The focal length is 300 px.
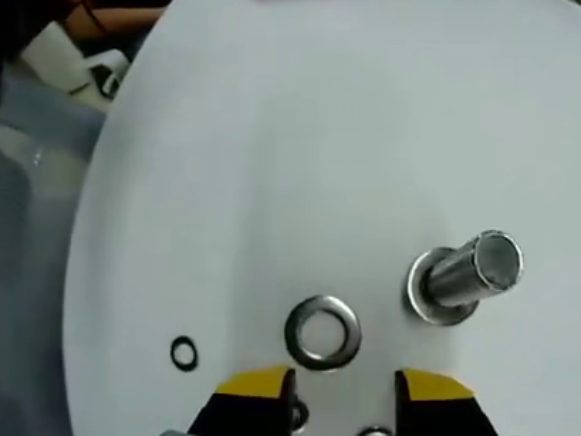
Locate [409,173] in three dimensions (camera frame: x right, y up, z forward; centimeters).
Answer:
(6.3, 2.5, 15.2)

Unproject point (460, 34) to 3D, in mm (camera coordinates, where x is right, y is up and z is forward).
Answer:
(134, 158, 188)

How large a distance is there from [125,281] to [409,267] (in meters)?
0.16

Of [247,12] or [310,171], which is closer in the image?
[310,171]

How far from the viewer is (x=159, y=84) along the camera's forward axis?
0.734ft

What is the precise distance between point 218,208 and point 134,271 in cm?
6.6

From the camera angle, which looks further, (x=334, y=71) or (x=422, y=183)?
(x=334, y=71)

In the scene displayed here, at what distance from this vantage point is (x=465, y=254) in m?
0.08

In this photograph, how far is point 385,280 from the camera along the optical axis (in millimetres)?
135

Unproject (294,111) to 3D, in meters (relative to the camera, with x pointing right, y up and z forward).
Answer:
(0.001, 0.067, 0.181)

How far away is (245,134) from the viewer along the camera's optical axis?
0.18 metres

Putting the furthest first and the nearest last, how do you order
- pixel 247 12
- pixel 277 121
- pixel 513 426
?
pixel 247 12 → pixel 277 121 → pixel 513 426

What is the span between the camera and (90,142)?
0.742 feet

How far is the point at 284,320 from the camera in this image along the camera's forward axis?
138 millimetres

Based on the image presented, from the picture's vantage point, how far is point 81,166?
224 millimetres

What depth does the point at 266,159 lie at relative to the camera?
0.17m

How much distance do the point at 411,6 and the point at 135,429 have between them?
15.17 inches

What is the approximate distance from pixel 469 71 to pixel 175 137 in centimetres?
21.3

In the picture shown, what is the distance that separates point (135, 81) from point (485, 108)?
288 millimetres

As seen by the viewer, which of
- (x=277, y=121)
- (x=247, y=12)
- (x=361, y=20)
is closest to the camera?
(x=277, y=121)

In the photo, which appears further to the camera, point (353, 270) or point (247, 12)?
point (247, 12)

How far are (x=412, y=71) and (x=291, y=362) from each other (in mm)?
195

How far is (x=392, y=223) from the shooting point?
0.14 metres
